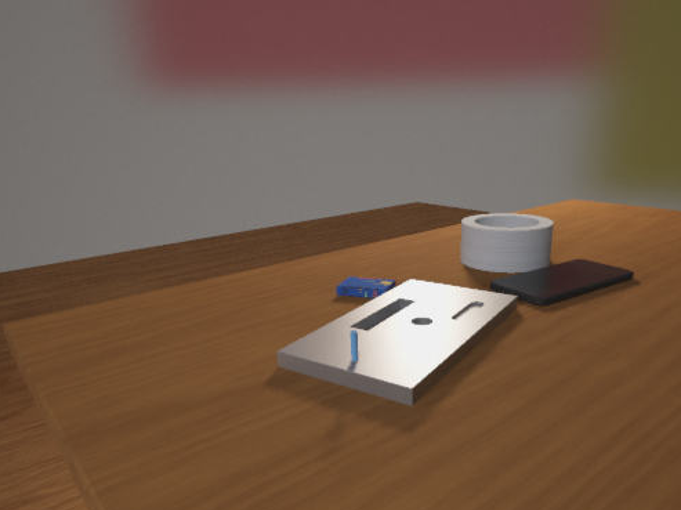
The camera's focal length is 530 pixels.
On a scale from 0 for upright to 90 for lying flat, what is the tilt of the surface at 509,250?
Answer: 0 deg
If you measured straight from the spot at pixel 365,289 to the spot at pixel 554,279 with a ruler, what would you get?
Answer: 7.6 inches
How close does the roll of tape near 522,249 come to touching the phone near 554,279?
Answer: 0.5 inches
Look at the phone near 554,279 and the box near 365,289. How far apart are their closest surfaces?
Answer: 3.8 inches
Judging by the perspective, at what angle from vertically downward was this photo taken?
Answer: 76 deg
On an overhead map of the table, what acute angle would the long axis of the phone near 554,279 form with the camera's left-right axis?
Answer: 30 deg
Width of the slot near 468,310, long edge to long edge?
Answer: 0.5 inches
